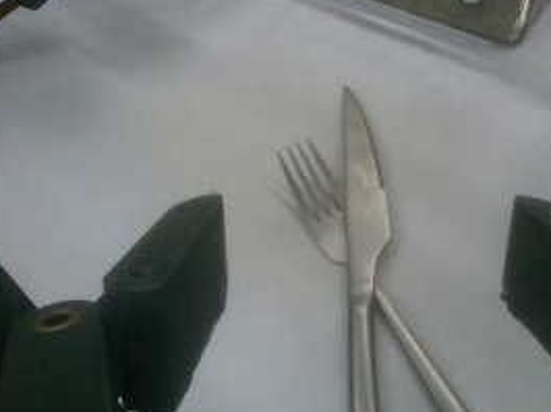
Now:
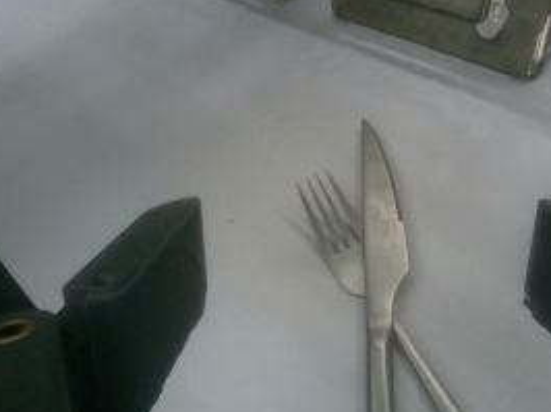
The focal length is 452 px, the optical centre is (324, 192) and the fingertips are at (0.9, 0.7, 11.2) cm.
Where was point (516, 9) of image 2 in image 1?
out of view
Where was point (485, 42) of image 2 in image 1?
[469, 7]
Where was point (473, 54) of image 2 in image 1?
[456, 20]
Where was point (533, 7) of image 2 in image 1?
out of view
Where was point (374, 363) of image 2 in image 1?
[356, 329]
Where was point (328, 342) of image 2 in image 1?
[310, 310]
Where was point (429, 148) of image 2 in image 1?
[411, 115]
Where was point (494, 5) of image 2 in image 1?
out of view
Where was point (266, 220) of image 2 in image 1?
[247, 190]
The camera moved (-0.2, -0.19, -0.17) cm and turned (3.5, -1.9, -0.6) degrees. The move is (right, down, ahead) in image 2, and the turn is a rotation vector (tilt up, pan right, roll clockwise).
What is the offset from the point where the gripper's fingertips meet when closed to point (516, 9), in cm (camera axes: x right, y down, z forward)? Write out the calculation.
Match in image 1: out of view, so can't triangulate
Estimated depth: about 23.1 cm
Right of the camera: about 9.9 cm
Down from the camera: about -9.5 cm
Offset = (right, down, depth) - fingertips = (9.9, -9.5, 23.1) - (0.9, 0.7, 11.2) = (9.0, -10.2, 11.9) cm
Between the fingers? no
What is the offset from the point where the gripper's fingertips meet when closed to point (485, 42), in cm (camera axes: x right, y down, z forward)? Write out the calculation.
Match in image 1: (469, 7)
Lens distortion: small
Corrected for the turn = (469, 7) rotated by (-3.5, 1.9, 0.6) degrees = (484, 38)
Parallax in y = 38 - 42 = -4 px, too small to triangulate
Estimated depth: about 25.9 cm
Right of the camera = (x - centre x) * depth / focal length = (485 - 324) * 25.9 / 452 = 9.2 cm
Down from the camera = (y - centre y) * depth / focal length = (42 - 192) * 25.9 / 452 = -8.6 cm
Offset = (right, down, depth) - fingertips = (9.2, -8.6, 25.9) - (0.9, 0.7, 11.2) = (8.3, -9.3, 14.7) cm
Between the fingers? no
